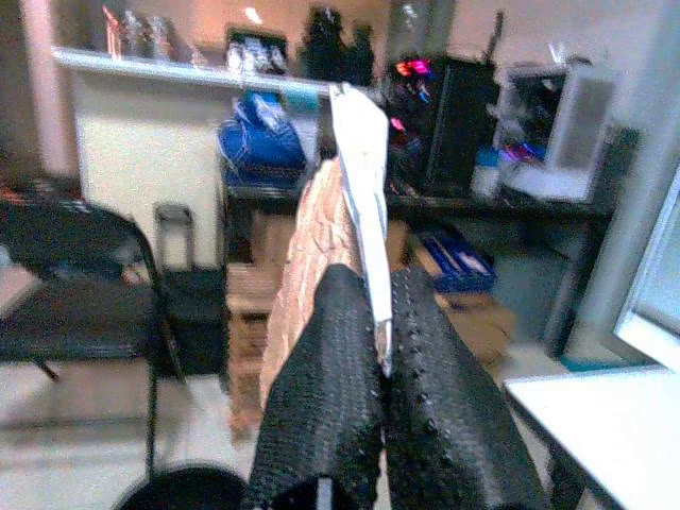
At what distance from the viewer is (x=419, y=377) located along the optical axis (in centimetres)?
6.3

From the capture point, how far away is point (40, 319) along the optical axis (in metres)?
0.957

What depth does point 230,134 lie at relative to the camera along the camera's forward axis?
140.5 centimetres

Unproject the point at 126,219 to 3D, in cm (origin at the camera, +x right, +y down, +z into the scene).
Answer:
(-41.5, -6.0, 84.2)

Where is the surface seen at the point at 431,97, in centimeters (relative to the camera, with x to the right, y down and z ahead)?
(25.1, -41.5, 117.1)

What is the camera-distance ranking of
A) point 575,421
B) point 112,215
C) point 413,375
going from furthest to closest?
point 112,215
point 575,421
point 413,375

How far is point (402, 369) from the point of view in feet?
0.216

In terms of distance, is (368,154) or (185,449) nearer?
(368,154)

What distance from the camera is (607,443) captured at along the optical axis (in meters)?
0.391

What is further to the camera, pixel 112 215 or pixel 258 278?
pixel 258 278

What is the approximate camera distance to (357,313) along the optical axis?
0.071m

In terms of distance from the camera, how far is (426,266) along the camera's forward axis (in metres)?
1.300

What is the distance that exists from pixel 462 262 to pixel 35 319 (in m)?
1.140

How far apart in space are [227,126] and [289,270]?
55.56 inches

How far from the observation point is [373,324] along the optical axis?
0.071 metres

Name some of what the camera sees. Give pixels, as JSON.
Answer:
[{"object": "brown-and-white paper scrap", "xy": [335, 202]}]

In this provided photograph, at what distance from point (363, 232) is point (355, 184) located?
1.5cm
